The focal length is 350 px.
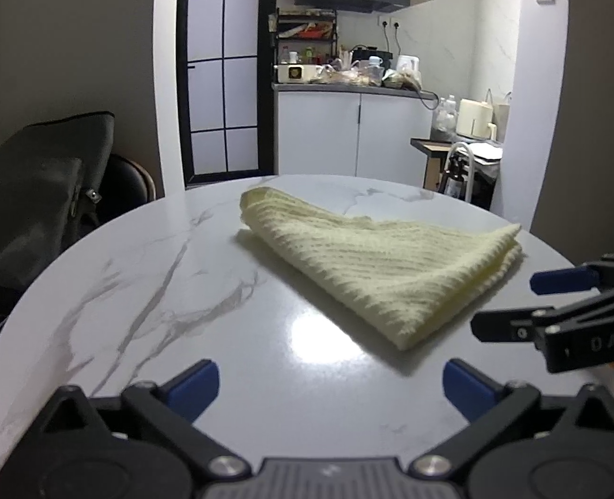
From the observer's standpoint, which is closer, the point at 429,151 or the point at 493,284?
the point at 493,284

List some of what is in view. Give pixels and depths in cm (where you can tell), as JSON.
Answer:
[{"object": "pale yellow ribbed towel", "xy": [381, 268], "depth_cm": 26.1}, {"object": "black-framed glass door", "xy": [225, 84]}, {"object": "grey bag", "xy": [46, 193], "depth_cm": 54.6}, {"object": "round white marble table", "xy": [145, 287], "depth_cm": 26.8}]

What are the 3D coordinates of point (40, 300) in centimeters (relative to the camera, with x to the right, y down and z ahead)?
(-24.7, 3.9, 25.1)

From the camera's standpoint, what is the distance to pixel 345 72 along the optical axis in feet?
6.32

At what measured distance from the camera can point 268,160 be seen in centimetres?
257.3

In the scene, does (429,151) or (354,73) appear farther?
(354,73)

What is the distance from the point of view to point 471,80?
2.38 m

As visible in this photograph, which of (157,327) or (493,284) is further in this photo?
(493,284)

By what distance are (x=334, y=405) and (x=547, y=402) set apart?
0.12 meters

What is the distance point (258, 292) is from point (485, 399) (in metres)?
0.20

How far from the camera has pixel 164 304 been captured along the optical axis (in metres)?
0.25

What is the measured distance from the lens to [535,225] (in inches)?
41.54

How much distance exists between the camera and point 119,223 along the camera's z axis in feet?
1.26

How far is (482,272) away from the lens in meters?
0.27

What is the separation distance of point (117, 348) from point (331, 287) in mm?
158

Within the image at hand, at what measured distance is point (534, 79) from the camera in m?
0.92

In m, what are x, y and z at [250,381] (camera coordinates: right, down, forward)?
(-0.033, 0.075, 0.188)

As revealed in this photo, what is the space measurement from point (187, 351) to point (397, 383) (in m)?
0.13
